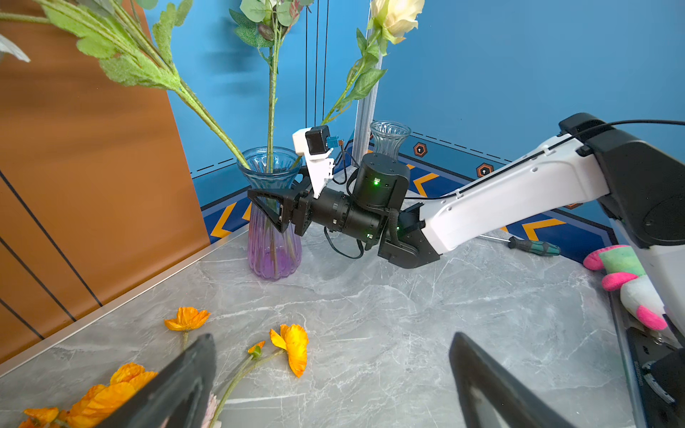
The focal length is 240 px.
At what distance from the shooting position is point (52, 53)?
280mm

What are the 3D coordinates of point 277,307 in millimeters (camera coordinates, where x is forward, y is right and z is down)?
(429, -100, 164)

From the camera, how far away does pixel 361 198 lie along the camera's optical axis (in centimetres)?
33.2

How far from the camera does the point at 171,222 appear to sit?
0.47m

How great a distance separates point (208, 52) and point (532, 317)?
0.74m

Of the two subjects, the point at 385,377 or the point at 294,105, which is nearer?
the point at 385,377

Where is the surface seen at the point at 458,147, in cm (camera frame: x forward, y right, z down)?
(71.1, 37.0, -17.3)

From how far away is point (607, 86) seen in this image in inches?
19.38

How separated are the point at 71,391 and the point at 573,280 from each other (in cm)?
90.7

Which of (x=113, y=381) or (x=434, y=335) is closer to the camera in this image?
(x=113, y=381)

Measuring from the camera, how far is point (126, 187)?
15.36 inches

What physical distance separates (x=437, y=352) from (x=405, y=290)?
0.11 meters

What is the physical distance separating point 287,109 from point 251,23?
221 mm

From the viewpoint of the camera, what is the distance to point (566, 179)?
0.777 feet

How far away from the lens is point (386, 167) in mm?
318

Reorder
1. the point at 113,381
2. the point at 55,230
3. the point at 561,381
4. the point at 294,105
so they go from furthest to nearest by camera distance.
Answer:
the point at 294,105 > the point at 561,381 > the point at 55,230 > the point at 113,381

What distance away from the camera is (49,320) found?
14.79 inches

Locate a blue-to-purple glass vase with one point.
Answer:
(272, 255)
